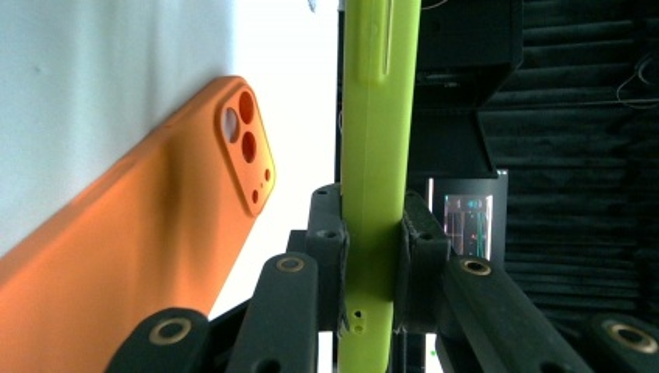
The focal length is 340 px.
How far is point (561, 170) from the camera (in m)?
1.96
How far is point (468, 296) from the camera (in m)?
0.06
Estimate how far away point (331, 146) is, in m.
0.42
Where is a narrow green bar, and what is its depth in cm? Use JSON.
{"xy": [381, 19], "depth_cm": 7.0}
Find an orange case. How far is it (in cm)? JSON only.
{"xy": [131, 254], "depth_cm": 10.4}
